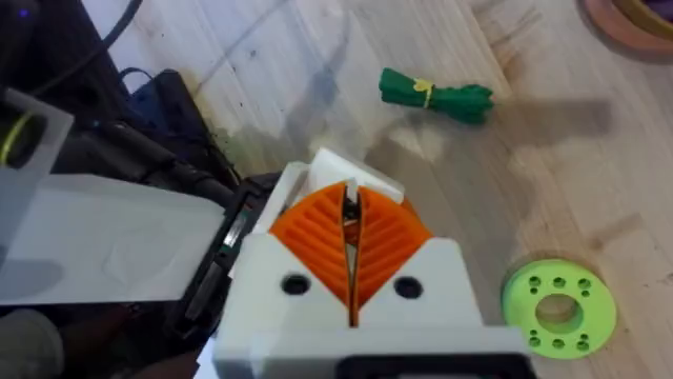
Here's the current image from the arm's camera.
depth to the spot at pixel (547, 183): 31.8 centimetres
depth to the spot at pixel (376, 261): 12.5 centimetres
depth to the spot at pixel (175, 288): 19.4 centimetres
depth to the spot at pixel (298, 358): 9.0 centimetres
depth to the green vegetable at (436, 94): 31.7 centimetres
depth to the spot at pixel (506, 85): 31.6 centimetres
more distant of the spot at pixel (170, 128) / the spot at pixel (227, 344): the spot at pixel (170, 128)
